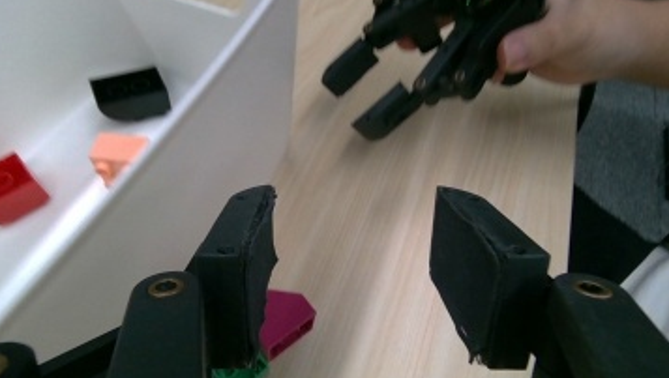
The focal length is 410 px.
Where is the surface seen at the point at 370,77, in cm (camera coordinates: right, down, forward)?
(3.1, -9.8, 36.1)

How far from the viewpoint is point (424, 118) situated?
34.0 cm

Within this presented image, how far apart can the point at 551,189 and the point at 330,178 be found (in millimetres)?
168

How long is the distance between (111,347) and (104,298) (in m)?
0.062

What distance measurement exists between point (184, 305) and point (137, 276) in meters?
0.072

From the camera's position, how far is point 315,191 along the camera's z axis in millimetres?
288

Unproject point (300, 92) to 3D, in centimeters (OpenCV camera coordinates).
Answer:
(-2.8, -8.0, 34.1)

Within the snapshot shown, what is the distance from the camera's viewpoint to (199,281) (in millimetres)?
72

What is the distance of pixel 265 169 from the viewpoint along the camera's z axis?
253mm

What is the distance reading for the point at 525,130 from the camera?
34.5 centimetres

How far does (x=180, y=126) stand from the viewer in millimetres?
122

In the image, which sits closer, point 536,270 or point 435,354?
point 536,270

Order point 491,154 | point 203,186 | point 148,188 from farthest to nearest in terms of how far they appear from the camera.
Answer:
point 491,154, point 203,186, point 148,188

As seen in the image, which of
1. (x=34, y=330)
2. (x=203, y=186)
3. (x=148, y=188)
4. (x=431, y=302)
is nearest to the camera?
(x=34, y=330)

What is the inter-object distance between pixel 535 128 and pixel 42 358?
36.0 cm

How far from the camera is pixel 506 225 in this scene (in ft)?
0.277

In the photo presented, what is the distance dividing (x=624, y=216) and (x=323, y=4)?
1066 mm

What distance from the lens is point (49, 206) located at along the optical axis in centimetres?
25.2

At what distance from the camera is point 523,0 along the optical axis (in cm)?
22.2

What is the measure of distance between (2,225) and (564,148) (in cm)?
40.7

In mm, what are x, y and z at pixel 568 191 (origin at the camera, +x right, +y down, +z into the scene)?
(177, 2, 313)

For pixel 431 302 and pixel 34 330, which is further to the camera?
pixel 431 302
